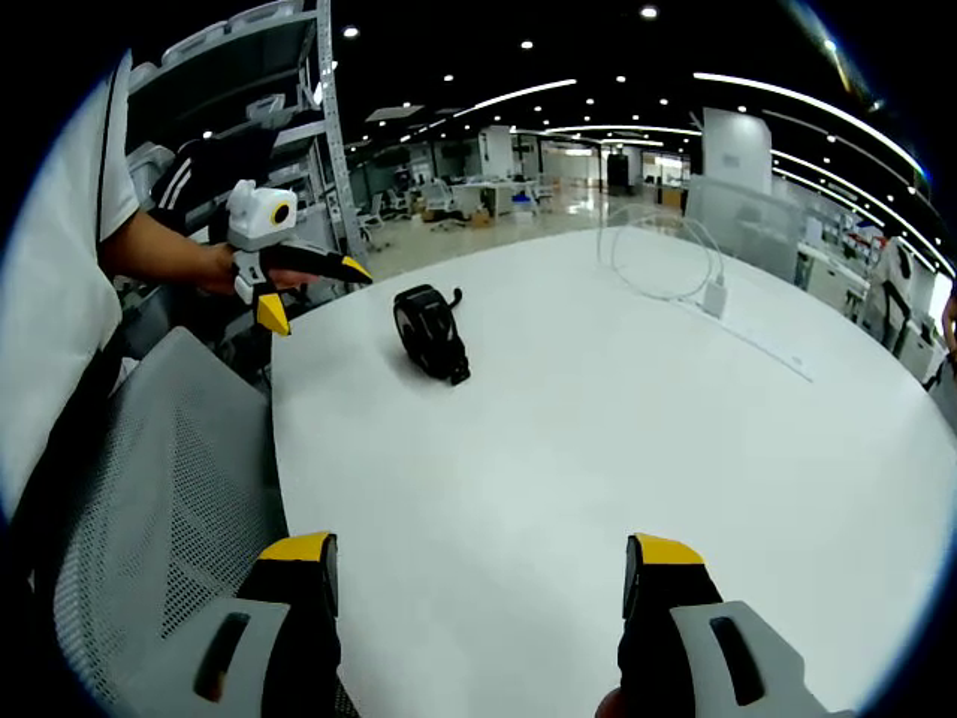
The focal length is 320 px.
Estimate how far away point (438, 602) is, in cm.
15.5
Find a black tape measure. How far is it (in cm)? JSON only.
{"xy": [426, 328], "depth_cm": 30.3}
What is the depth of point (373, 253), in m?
3.575
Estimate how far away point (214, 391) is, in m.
0.247
